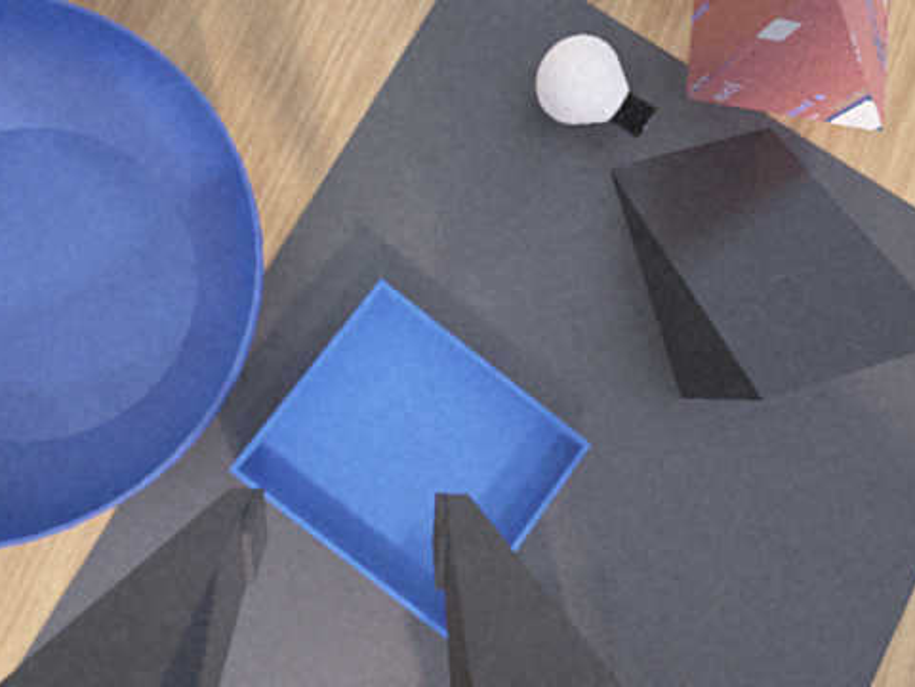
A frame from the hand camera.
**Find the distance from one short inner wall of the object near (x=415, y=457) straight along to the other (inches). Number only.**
3.3

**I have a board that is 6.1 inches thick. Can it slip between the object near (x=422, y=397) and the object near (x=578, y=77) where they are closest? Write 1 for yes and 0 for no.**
0

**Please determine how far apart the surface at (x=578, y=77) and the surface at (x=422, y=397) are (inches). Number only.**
4.5

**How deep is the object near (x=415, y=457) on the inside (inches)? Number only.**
0.4

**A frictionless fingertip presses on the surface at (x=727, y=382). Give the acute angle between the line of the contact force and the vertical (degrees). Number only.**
90

